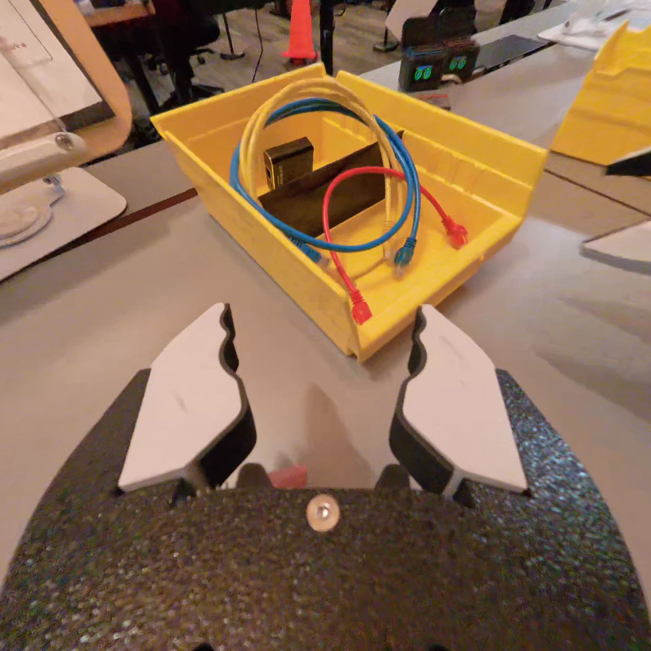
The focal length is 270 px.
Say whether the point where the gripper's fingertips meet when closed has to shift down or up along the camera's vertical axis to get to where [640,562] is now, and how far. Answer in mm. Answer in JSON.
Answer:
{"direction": "down", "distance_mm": 152}

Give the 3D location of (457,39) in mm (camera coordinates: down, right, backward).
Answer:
(-556, 256, -530)

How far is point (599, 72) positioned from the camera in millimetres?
325

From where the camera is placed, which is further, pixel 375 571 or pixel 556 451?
pixel 556 451

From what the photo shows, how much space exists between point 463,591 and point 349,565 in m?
0.02

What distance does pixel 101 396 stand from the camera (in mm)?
225

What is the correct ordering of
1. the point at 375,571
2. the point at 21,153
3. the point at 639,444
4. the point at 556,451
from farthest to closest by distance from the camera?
the point at 21,153 → the point at 639,444 → the point at 556,451 → the point at 375,571

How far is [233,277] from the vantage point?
11.39 inches

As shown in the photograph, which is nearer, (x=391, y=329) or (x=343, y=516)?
(x=343, y=516)

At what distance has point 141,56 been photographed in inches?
60.66

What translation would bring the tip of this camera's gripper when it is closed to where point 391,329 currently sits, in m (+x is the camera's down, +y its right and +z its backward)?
(0.014, 0.049, -0.057)

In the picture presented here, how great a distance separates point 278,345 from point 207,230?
0.19 m

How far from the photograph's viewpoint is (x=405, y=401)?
0.246 feet

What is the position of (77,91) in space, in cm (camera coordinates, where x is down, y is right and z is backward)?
(-20.8, -22.0, -24.2)

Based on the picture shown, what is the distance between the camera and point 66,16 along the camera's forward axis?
23.1cm

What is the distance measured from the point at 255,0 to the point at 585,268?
184.7 cm

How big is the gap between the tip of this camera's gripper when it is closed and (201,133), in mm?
276

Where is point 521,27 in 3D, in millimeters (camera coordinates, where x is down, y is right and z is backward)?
(-800, 526, -733)

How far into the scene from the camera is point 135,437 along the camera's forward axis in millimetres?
65

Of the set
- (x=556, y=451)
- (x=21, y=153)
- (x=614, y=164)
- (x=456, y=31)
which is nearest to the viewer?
(x=556, y=451)

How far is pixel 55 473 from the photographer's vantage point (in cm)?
19.6

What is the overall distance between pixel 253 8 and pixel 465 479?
567.3 cm

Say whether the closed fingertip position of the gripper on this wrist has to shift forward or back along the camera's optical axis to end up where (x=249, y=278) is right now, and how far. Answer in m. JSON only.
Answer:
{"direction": "forward", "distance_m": 0.145}

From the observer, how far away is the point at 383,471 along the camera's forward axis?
0.205 ft

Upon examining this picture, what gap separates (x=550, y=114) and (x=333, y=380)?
607 millimetres

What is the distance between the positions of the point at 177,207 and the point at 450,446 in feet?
1.34

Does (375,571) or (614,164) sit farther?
(614,164)
